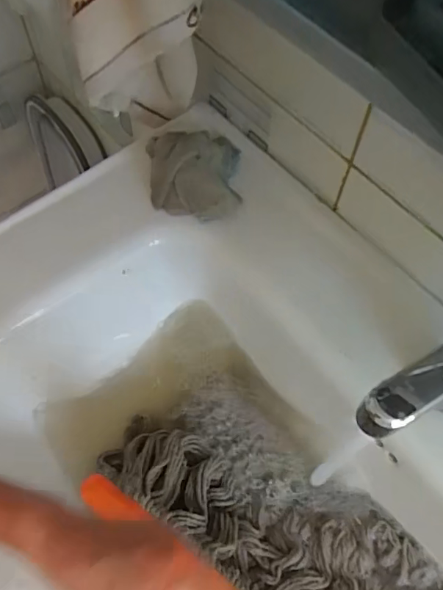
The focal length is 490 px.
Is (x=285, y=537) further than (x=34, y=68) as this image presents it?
No

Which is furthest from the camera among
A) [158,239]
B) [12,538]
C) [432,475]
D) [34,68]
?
[34,68]

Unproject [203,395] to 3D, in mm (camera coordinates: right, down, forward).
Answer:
(-22, 112, 511)

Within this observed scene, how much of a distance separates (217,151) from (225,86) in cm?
7.2

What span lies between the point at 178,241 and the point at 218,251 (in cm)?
4.3

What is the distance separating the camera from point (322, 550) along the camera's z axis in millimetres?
438

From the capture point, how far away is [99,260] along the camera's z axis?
0.505 metres

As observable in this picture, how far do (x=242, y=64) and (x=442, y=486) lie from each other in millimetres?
424

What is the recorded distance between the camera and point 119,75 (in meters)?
0.488

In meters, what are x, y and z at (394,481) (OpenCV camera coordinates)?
(0.162, 0.180, 0.451)

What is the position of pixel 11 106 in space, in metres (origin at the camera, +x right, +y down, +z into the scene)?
(-0.397, -0.341, 0.943)

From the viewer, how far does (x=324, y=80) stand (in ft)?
1.401

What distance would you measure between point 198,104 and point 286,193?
161 millimetres

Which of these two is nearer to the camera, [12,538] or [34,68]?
[12,538]

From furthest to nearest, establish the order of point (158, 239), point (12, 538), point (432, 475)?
point (158, 239), point (432, 475), point (12, 538)

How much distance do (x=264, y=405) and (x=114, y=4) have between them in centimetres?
38.6

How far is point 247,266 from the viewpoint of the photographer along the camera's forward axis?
0.509m

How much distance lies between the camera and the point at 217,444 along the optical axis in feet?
1.583

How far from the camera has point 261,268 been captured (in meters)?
0.508

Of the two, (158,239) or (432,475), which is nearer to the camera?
(432,475)

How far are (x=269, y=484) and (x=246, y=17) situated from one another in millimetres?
408

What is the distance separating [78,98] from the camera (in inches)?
36.45

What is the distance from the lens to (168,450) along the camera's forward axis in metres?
0.449
